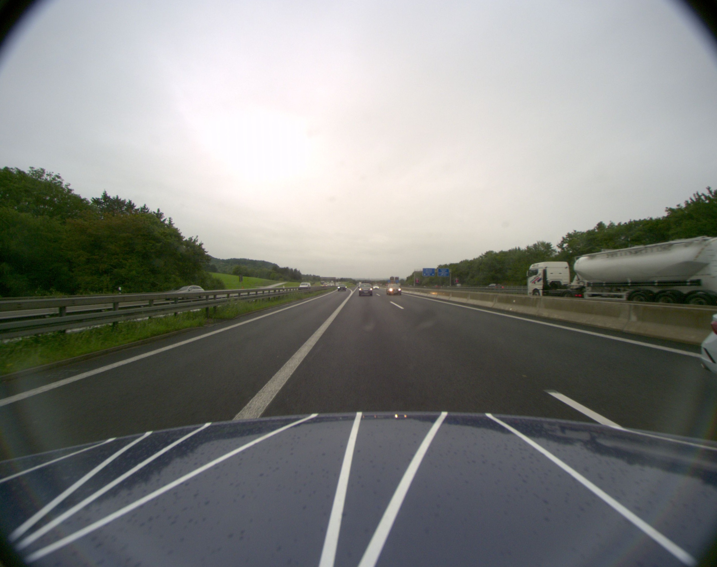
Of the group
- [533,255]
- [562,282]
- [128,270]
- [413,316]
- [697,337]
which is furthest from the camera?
[533,255]

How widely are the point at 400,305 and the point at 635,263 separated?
558 inches

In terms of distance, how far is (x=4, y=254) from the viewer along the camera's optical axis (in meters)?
25.2

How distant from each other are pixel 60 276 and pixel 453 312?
43710 mm

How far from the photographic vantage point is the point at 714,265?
11608mm

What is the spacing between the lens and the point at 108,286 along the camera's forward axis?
81.3ft

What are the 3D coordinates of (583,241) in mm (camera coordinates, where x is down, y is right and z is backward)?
(-9816, 48802, -54927)

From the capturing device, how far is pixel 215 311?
46.0 ft

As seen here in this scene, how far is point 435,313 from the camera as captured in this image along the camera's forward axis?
13.4 meters

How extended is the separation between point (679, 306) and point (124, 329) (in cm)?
1232

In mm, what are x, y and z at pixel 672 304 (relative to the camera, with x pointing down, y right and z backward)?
(265, 4648, -3747)

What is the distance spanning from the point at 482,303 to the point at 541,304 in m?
5.09

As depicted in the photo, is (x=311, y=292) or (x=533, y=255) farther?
(x=533, y=255)

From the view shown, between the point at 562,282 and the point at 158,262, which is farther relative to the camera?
the point at 158,262

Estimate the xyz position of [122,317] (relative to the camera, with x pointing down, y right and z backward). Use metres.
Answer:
(0.92, -6.96, -7.40)

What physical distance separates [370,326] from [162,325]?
24.0 ft

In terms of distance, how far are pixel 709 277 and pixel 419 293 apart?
22.4 metres

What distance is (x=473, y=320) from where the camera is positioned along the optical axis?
35.2ft

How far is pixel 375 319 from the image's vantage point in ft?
38.2

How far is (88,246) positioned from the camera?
25.0m

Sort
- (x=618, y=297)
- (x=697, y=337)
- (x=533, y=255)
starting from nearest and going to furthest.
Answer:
(x=697, y=337) < (x=618, y=297) < (x=533, y=255)

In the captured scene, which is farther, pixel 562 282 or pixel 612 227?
pixel 612 227

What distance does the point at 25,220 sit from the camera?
25239 mm
